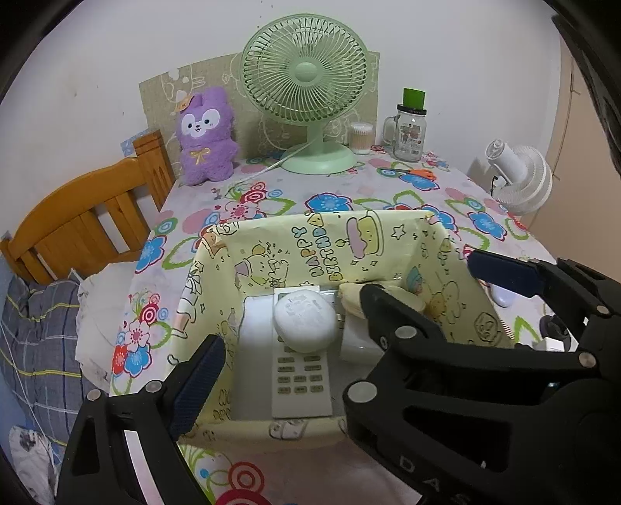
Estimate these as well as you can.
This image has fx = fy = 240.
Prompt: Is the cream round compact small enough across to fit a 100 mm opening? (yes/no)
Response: yes

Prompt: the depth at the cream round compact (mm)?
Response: 175 mm

